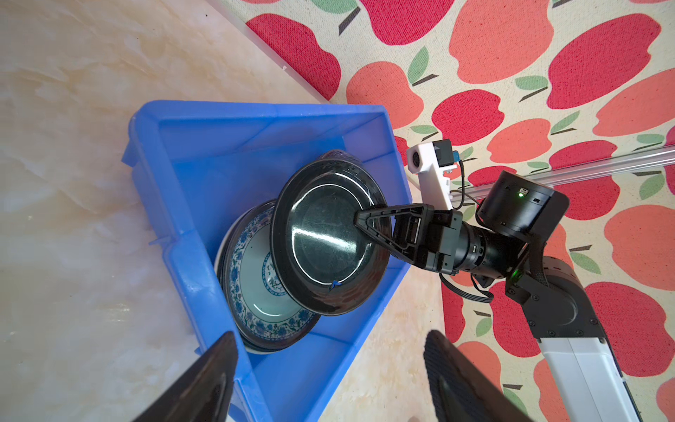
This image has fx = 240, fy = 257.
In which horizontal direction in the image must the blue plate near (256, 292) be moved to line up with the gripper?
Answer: Right
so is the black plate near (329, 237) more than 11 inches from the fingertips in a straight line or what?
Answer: No
